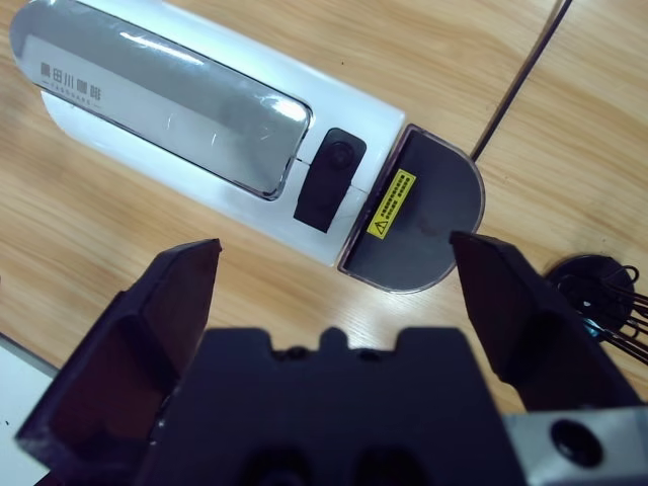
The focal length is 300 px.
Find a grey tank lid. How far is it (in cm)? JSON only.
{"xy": [415, 213], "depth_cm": 19.6}
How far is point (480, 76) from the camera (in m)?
0.326
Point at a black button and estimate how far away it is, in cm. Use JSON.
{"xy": [333, 167], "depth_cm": 14.3}
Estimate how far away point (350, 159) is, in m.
0.142
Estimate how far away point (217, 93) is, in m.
0.146
